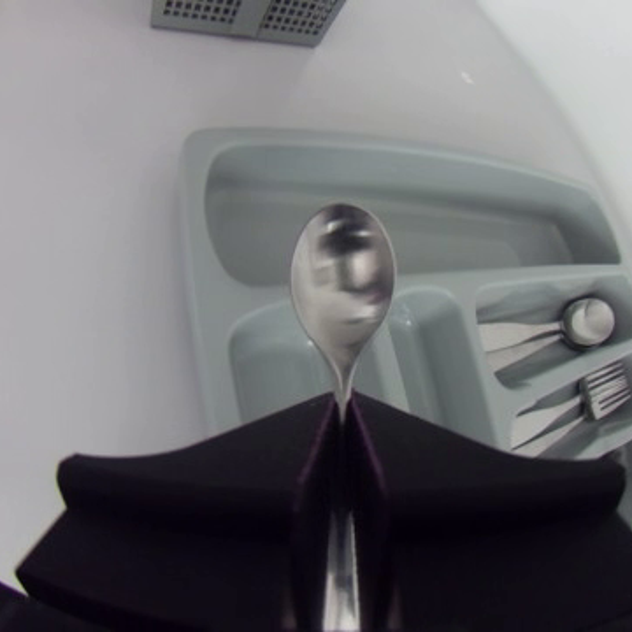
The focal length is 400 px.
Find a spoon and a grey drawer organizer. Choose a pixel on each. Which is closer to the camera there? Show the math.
Spoon: at (341, 274), depth: about 9.6 cm
Grey drawer organizer: at (501, 234), depth: about 30.4 cm
Compare the depths: 9.6 < 30.4
Closer to the camera: spoon
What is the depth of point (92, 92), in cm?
18.0
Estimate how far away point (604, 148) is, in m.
0.519
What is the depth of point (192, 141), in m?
0.163
